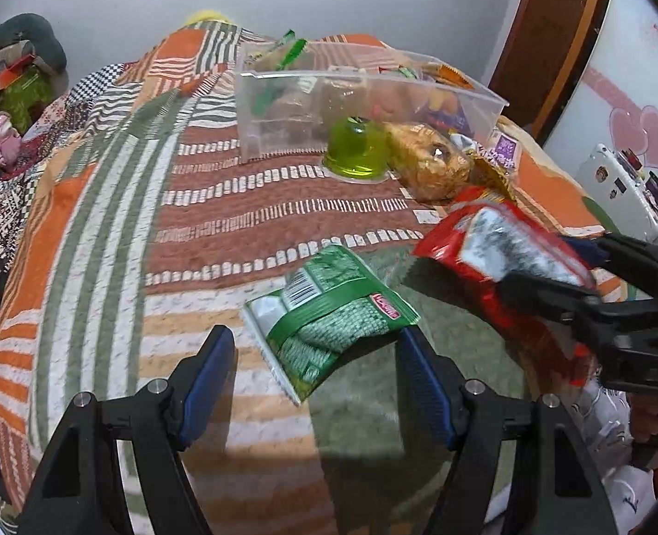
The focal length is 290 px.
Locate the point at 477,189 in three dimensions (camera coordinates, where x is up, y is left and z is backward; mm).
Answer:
(48, -95, -158)

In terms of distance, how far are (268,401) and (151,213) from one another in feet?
0.50

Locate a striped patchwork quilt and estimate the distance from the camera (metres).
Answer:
[109,234], 0.159 metres

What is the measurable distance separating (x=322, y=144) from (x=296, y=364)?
7.09 inches

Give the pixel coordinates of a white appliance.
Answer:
(623,188)

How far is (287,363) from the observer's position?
0.380 ft

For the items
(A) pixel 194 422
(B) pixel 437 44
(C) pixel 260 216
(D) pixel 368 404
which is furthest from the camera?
(B) pixel 437 44

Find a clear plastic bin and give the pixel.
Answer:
(364, 96)

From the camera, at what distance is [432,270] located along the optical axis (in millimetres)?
152

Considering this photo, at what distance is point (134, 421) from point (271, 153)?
21.4 centimetres

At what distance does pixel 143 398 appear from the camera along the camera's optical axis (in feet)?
0.21

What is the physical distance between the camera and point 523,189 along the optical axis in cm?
22.7

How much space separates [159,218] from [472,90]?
1.082 feet

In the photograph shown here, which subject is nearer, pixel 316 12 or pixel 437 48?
pixel 316 12

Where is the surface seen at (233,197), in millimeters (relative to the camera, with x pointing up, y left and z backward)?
(49, 67, -188)

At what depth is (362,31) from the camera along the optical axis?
128.6cm

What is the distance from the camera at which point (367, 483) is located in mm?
91

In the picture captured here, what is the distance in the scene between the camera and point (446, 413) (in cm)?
6.9

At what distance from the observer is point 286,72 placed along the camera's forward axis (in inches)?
6.37

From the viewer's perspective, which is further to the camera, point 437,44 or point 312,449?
point 437,44

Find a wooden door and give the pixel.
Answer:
(549, 26)

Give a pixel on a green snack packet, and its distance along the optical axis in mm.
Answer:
(327,313), 116 mm

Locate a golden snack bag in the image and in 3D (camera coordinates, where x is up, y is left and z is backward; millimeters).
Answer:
(433,165), at (68, -71, -174)
